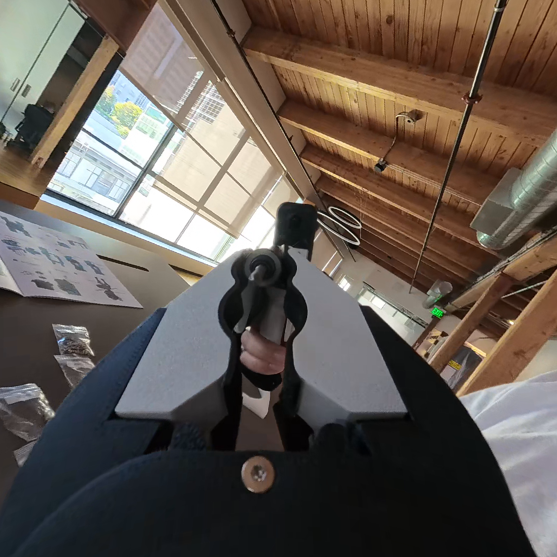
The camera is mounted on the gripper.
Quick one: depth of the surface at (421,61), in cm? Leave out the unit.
260.0

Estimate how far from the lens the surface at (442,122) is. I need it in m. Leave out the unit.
3.083

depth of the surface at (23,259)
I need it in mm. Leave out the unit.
439

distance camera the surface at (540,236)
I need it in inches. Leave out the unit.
130.1

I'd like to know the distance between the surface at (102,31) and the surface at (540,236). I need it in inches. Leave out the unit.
188.5

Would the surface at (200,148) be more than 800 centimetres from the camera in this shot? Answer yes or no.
no

